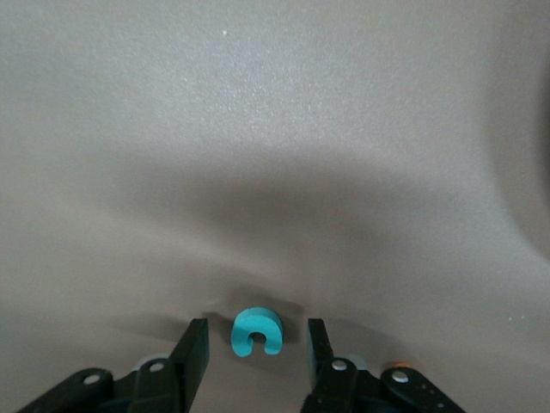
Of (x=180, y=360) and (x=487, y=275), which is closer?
(x=180, y=360)

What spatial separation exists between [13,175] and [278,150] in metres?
0.120

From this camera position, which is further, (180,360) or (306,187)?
(306,187)

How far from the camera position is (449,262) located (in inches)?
6.19

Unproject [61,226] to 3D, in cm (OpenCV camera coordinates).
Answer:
(-10.1, 0.8, 15.4)

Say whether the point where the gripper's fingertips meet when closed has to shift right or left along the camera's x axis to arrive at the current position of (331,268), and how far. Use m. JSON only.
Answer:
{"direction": "right", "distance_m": 0.036}

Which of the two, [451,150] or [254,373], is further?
[254,373]

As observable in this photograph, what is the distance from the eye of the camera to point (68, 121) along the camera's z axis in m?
0.145

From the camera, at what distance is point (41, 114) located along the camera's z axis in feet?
0.472

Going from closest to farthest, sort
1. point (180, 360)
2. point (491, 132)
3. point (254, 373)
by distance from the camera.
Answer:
point (180, 360) → point (491, 132) → point (254, 373)

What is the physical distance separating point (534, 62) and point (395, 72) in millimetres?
59

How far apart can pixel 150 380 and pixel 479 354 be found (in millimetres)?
156

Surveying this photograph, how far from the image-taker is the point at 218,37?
0.138m

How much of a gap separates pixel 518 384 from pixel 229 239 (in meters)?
0.165

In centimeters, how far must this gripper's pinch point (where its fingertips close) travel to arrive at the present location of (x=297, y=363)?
2.6

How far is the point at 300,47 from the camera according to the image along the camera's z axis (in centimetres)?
13.9

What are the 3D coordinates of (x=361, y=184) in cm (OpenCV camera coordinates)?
(3.8, -1.2, 15.0)

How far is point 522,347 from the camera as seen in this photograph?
6.54 inches

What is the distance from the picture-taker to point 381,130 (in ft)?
0.478

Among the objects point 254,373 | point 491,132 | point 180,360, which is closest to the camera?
point 180,360

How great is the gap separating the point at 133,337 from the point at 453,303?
158 mm

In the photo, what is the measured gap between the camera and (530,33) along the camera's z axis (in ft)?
0.454

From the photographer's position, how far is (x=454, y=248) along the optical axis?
0.512ft

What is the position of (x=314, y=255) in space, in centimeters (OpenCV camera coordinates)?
(1.7, 2.1, 15.6)

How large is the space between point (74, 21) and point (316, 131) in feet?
0.363

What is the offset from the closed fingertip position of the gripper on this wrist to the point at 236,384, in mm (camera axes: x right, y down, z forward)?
(-11, 27, 5)

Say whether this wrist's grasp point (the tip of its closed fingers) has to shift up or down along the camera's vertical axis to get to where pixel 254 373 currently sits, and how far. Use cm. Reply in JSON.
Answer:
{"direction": "down", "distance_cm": 2.1}
